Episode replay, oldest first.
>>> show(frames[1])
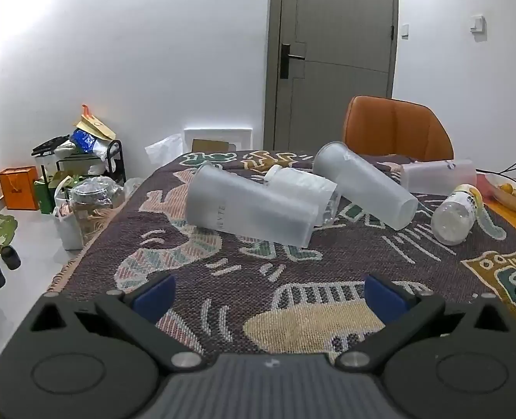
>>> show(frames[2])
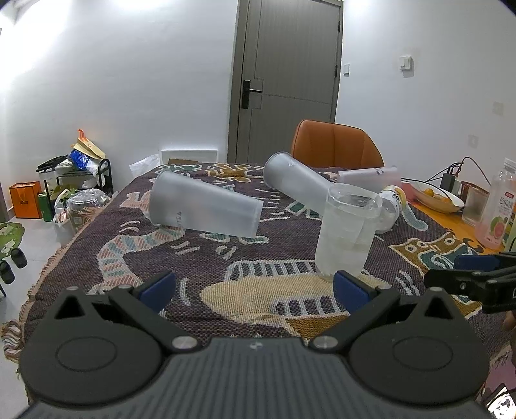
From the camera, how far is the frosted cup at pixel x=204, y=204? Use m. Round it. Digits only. 0.3
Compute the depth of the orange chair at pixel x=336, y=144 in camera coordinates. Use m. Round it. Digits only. 1.0
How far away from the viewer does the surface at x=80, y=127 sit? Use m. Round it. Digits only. 1.5
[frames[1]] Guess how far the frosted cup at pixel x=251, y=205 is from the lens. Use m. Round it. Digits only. 0.3
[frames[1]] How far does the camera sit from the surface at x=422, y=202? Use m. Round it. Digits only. 0.5
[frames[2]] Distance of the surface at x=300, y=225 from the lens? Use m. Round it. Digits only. 0.4
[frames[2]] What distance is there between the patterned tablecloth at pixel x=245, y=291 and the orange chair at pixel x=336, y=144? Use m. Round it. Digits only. 0.9
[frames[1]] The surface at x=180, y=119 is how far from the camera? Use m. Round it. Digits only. 1.8
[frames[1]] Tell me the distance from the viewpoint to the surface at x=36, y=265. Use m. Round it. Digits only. 1.3
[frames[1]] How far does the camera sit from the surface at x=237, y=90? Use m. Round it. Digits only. 1.7
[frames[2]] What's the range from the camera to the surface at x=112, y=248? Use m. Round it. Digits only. 0.3
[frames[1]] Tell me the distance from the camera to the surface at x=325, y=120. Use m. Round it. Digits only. 1.8
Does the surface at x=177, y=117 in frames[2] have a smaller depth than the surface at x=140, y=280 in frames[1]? no
